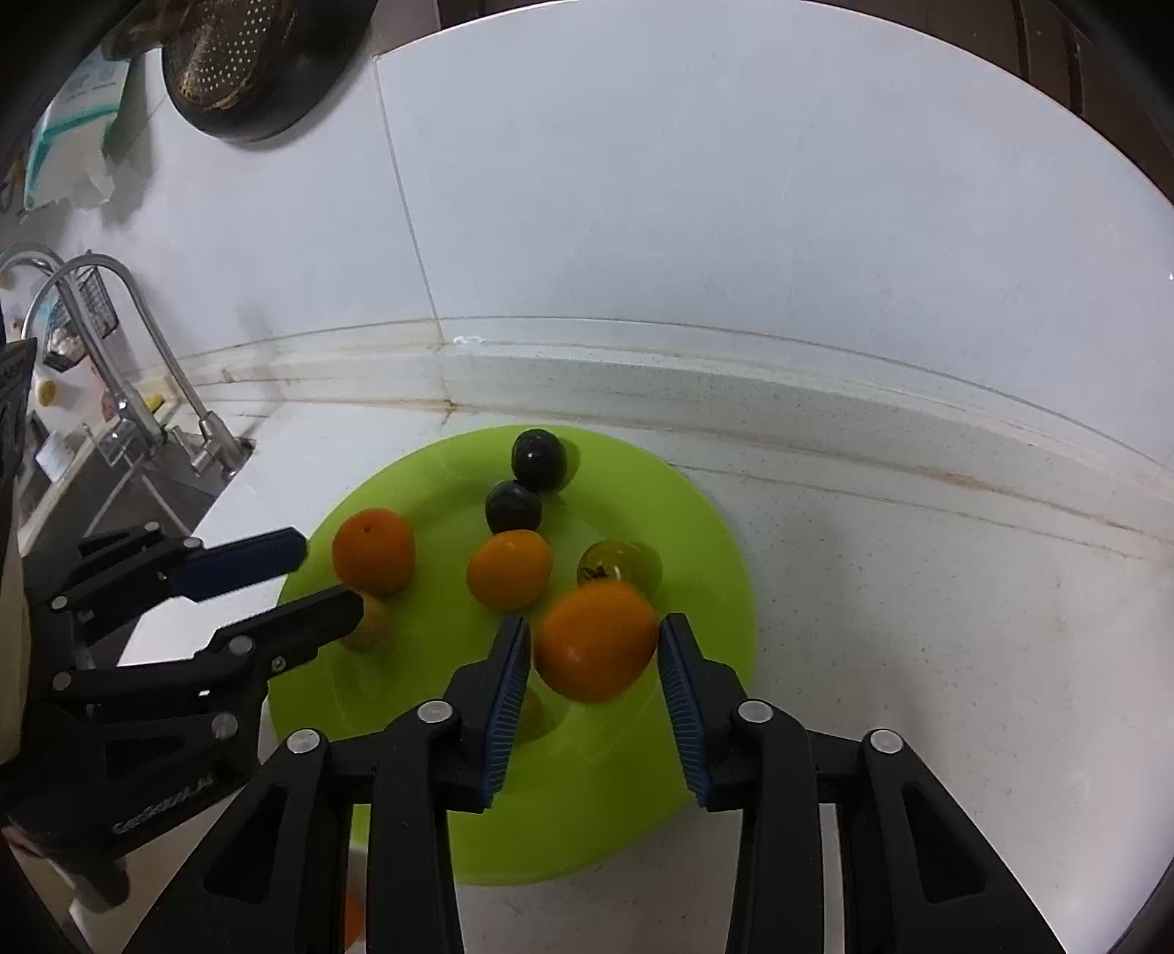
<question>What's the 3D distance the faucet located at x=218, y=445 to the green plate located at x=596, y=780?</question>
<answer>38.6 cm.</answer>
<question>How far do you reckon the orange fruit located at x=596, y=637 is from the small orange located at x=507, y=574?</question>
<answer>7.9 cm.</answer>
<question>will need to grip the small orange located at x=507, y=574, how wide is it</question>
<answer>3.6 cm.</answer>
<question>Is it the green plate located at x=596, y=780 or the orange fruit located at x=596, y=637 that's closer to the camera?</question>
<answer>The orange fruit.</answer>
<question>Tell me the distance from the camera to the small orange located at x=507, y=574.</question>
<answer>17.2 cm.</answer>
